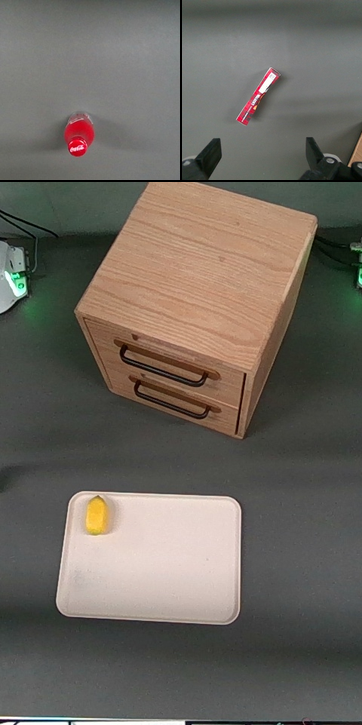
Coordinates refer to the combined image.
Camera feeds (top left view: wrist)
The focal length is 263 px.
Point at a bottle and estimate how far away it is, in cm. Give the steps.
Location: (80, 132)
Edges: (64, 134), (94, 134)
Size in the image = 94 - 64 = 30 px
Physical size ≈ 5.2 cm
Depth = focal length * physical size / size in the image = 263 * 5.2 / 30 = 45.6 cm
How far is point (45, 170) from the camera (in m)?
0.571
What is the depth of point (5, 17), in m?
0.529
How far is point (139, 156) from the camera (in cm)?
56.4
